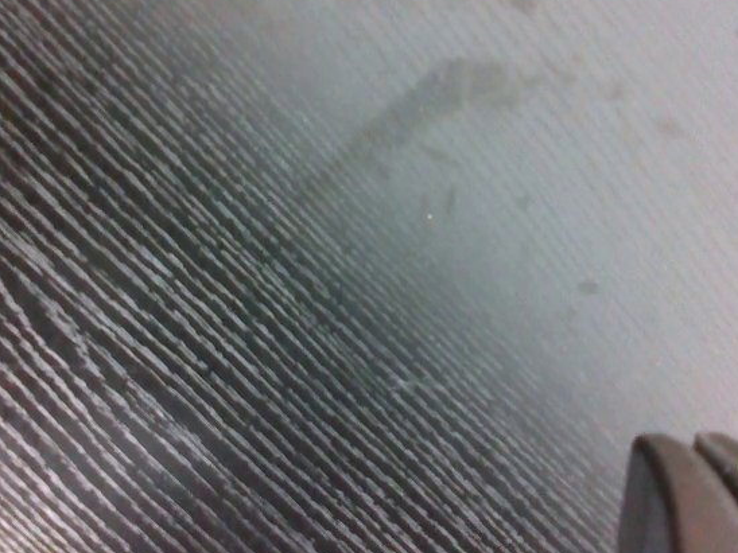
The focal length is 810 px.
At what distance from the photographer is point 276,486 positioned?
0.26 meters

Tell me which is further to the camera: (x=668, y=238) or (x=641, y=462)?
(x=668, y=238)

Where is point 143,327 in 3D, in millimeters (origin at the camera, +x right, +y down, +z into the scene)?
(-69, 16, 251)

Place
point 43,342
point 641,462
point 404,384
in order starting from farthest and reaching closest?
point 404,384 → point 43,342 → point 641,462

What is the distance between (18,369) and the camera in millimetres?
239

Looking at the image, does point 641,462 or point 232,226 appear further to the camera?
point 232,226

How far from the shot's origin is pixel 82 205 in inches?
9.69

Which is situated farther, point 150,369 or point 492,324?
point 492,324

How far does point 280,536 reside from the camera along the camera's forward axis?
262 mm

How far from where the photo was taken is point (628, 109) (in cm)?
31.0

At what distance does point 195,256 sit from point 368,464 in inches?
3.50

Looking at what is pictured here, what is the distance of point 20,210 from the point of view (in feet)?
0.79

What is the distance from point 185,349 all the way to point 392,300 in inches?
2.77

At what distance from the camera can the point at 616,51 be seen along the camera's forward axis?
309 millimetres

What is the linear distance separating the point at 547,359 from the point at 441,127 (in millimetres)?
92

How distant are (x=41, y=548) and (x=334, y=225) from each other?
0.13 m

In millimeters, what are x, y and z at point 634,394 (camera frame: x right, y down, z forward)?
(99, 44, 307)

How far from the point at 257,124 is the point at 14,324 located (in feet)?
0.32

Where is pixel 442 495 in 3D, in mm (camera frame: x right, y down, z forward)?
(25, 75, 280)

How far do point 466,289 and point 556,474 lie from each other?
75 millimetres

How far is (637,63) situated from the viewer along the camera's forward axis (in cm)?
31.2

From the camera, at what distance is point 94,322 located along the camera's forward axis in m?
0.25

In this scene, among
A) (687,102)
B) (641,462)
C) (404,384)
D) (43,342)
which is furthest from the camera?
(687,102)
